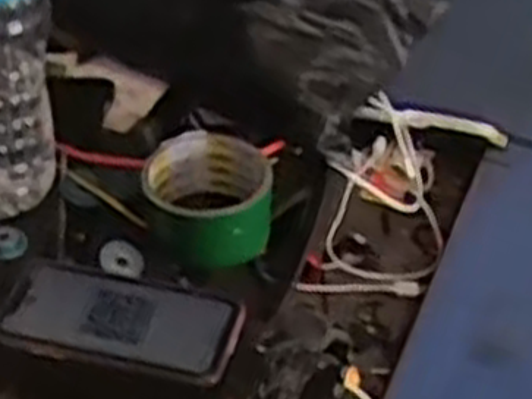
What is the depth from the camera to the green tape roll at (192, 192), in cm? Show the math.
Edge pixels: (204, 130), (204, 269)
True span parallel to the image plane ≈ 9.4 cm
Apparent span = 269 − 130 = 139 px
Focal length ≈ 1120 px
Distance = focal length × true span ÷ apparent span = 1120 × 9.4 ÷ 139 = 75.7 cm
